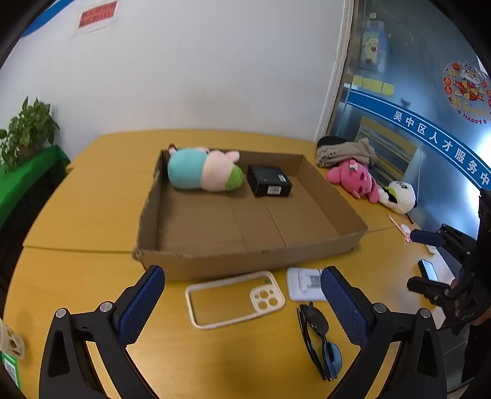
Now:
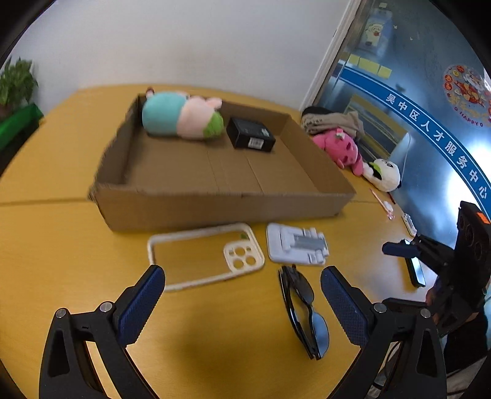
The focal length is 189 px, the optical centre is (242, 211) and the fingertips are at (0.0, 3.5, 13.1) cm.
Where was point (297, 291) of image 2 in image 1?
[312, 325]
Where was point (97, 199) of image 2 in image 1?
[142, 260]
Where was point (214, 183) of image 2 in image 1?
[240, 234]
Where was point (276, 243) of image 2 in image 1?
[295, 285]
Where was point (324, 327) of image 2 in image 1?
[338, 355]
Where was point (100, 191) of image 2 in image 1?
[145, 255]
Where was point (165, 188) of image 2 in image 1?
[197, 246]
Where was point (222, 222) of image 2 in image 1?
[248, 271]
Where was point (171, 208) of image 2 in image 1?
[204, 265]
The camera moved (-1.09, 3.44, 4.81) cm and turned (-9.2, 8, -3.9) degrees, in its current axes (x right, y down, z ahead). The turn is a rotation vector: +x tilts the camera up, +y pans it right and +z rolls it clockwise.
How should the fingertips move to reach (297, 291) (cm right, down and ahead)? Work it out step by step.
Same point in image 1: (312, 325)
Lens distortion: too large to triangulate
Depth: about 23.3 cm
Right of the camera: about 7.5 cm
Down from the camera: about 10.8 cm
From the fingertips = (right, down, depth) - fingertips = (7.5, 10.8, 23.3) - (0.0, 3.5, 13.1) = (7.5, 7.3, 10.2) cm
Between the fingers? no
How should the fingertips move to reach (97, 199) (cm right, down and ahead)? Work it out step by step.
Same point in image 1: (142, 260)
Lens distortion: too large to triangulate
Depth: about 16.3 cm
Right of the camera: about -16.0 cm
Down from the camera: about -1.4 cm
From the fingertips = (right, down, depth) - fingertips = (-16.0, -1.4, 16.3) - (0.0, 3.5, 13.1) = (-16.0, -4.9, 3.2) cm
Between the fingers? no
